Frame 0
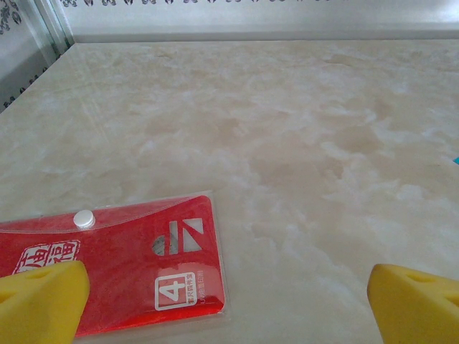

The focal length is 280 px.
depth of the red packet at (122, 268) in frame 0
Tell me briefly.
6.4 inches or so.

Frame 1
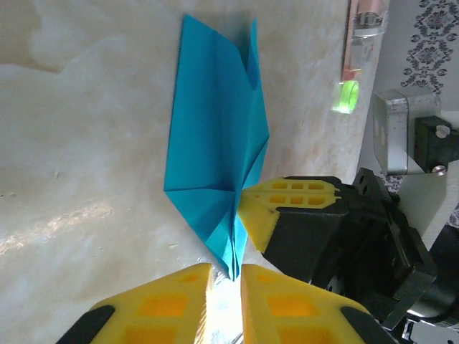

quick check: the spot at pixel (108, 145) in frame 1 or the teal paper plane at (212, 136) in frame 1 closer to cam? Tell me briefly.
Looks like the spot at pixel (108, 145) in frame 1.

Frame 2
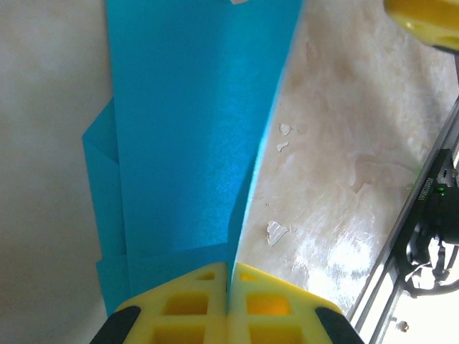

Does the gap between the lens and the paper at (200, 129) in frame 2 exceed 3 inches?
yes

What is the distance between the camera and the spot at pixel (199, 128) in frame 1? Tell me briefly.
Looks like 6.9 inches.

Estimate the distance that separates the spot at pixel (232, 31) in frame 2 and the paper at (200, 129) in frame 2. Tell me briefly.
approx 2.1 inches

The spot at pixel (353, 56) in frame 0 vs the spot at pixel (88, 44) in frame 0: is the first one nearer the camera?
yes

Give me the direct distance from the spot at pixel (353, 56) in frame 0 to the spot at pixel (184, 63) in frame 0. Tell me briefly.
Roughly 8.1 inches in a straight line.

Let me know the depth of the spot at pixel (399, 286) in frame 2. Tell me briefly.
Depth: 10.5 inches.

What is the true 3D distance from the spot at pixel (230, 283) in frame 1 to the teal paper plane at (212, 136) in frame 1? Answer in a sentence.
My estimate is 5.7 inches.

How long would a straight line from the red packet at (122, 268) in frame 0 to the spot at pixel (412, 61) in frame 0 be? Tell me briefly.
About 14.5 inches.

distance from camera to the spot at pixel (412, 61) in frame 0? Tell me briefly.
Depth: 12.6 inches.

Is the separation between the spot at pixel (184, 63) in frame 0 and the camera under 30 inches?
yes

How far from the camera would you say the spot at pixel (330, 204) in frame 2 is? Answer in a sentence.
That's 7.5 inches.

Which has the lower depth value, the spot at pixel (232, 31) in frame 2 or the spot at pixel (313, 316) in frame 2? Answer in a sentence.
Pretty sure it's the spot at pixel (313, 316) in frame 2.

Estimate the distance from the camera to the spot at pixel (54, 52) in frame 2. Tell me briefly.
About 3.4 inches.

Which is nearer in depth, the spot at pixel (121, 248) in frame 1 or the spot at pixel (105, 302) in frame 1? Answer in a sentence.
It looks like the spot at pixel (105, 302) in frame 1 is nearer.

